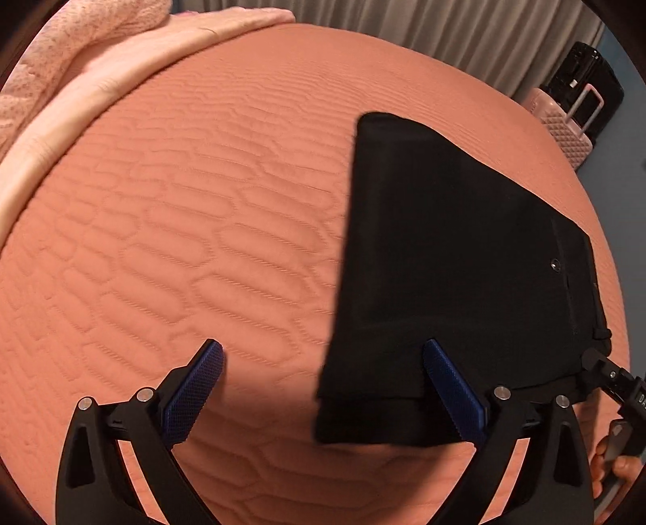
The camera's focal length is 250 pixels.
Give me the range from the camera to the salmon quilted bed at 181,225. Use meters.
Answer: 0.140 meters
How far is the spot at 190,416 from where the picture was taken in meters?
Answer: 0.071 meters
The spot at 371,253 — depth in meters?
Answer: 0.149 meters
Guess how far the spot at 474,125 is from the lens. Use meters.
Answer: 0.304 meters
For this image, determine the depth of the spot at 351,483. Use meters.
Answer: 0.094 meters
